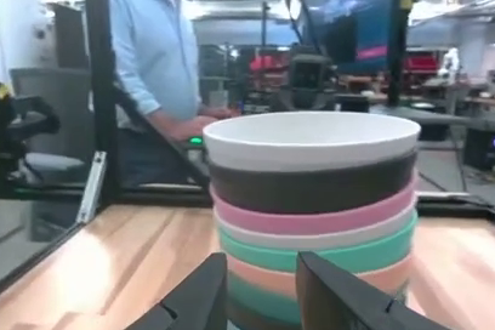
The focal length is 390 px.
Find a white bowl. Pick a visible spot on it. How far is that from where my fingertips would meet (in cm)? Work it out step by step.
Where the fingertips would meet: at (261, 265), depth ≈ 10.9 cm
White bowl: at (285, 131), depth ≈ 33.8 cm
Forward = object depth − fingertip depth = 33.8 − 10.9 = 22.9 cm
Right of the fingertips ≈ 4.3 cm
Down from the fingertips ≈ -7.6 cm
Distance = √(forward² + right² + down²) = √(22.9² + 4.3² + (-7.6)²) = 24.5 cm
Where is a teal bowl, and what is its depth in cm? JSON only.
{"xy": [380, 252], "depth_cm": 24.5}
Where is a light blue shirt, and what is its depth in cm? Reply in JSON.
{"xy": [153, 34], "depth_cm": 124.3}
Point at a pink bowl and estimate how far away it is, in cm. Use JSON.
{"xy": [350, 220], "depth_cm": 23.3}
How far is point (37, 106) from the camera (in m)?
0.948
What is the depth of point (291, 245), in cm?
24.0
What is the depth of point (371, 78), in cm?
102.0
